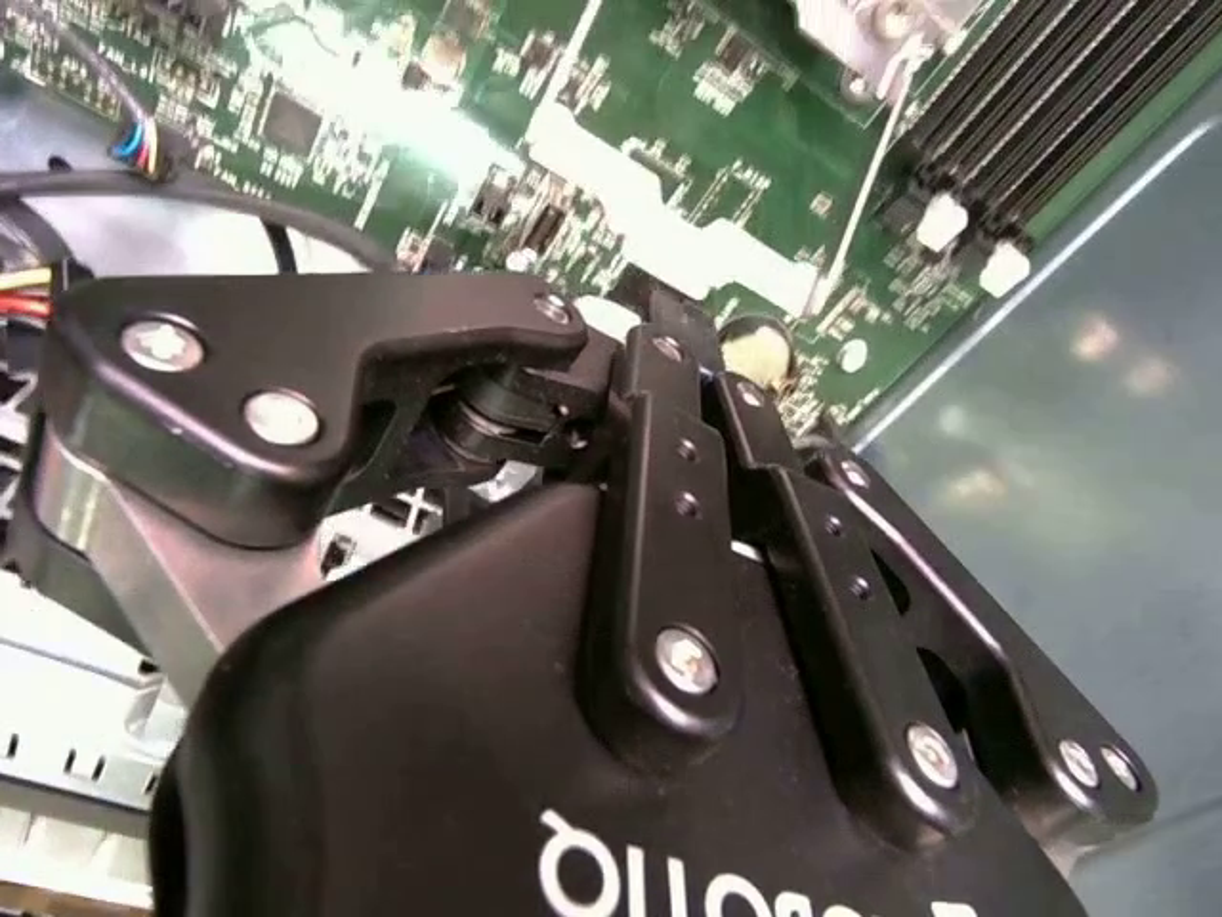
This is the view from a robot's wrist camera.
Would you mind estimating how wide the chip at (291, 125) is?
0.4 inches.
